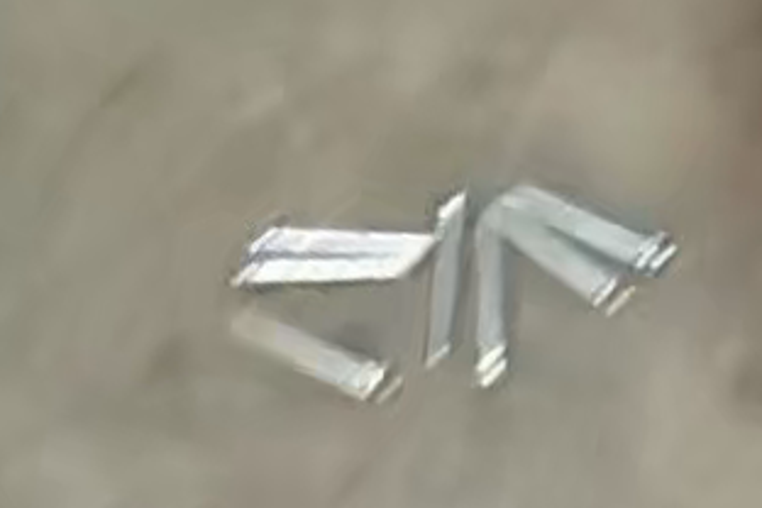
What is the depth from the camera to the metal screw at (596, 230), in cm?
27.4
